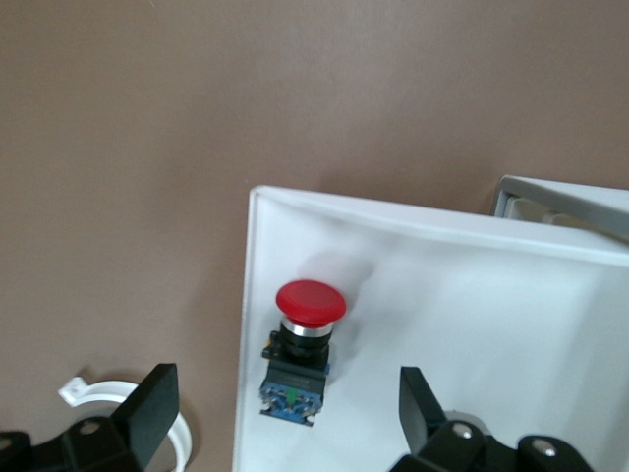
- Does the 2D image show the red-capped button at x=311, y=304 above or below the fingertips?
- above
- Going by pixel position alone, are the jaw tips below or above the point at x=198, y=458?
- above
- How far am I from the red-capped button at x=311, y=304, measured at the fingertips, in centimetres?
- 4.7 cm
